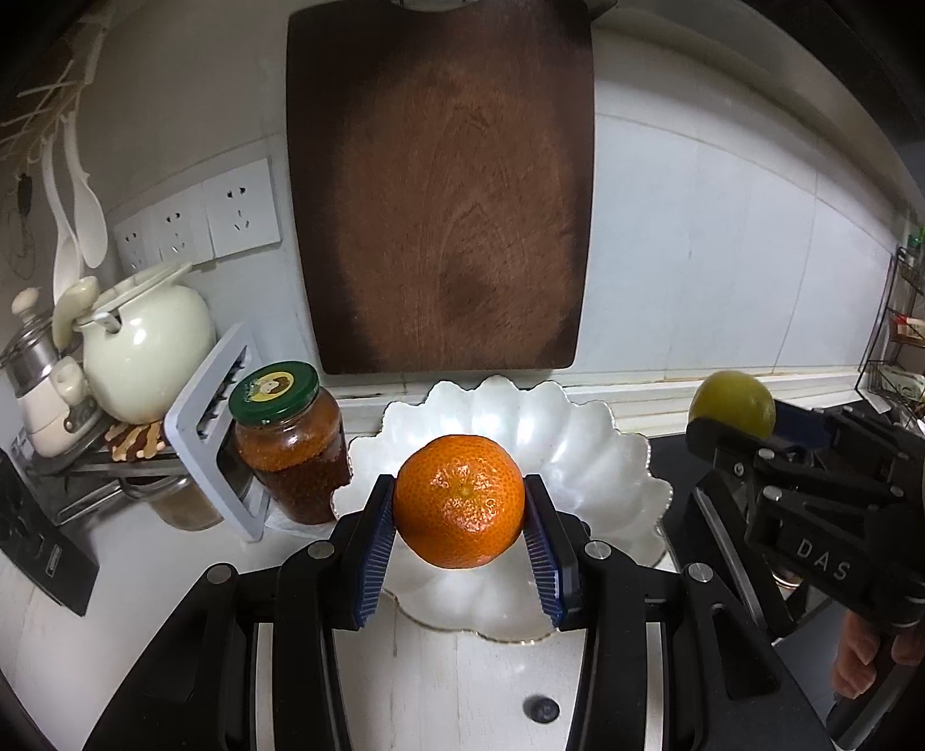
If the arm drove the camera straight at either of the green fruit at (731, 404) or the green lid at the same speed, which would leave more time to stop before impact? the green lid
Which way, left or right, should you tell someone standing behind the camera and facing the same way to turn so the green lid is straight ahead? left
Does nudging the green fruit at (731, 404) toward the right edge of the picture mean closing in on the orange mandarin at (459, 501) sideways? no
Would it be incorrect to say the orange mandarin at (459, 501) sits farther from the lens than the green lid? yes
